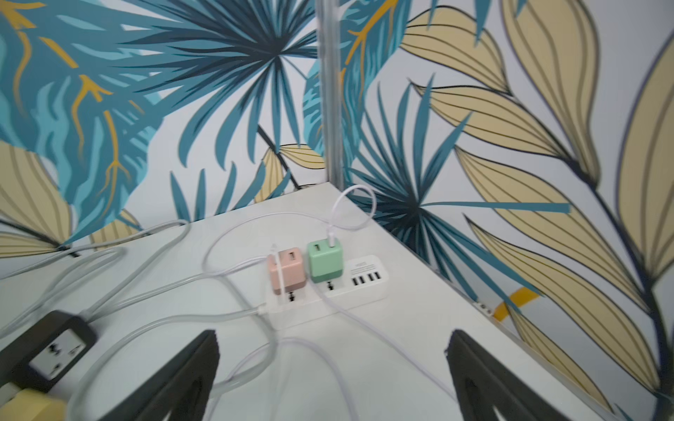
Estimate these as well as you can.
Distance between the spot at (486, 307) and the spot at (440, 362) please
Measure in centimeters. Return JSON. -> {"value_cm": 16}
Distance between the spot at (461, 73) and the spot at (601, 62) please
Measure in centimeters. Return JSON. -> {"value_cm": 12}
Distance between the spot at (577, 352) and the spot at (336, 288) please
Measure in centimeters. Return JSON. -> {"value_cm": 28}
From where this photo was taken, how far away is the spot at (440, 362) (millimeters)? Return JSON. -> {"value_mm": 252}
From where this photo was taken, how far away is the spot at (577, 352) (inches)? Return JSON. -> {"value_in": 10}
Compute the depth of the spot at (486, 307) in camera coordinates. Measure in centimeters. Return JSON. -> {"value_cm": 35}
